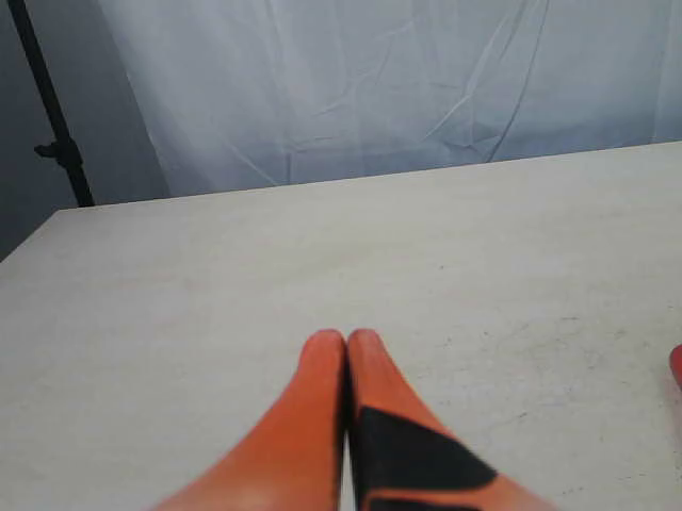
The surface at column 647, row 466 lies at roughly 288 millimeters from the camera.
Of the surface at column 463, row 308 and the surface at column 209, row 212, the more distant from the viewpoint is the surface at column 209, row 212.
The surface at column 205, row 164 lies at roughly 759 millimeters from the camera.
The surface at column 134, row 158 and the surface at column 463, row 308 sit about 543 millimeters from each other.
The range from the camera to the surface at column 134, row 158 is 759 millimeters.
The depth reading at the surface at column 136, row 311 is 478 millimeters.
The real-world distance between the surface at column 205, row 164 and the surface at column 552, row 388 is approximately 568 millimeters.
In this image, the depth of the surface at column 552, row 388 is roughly 343 millimeters.
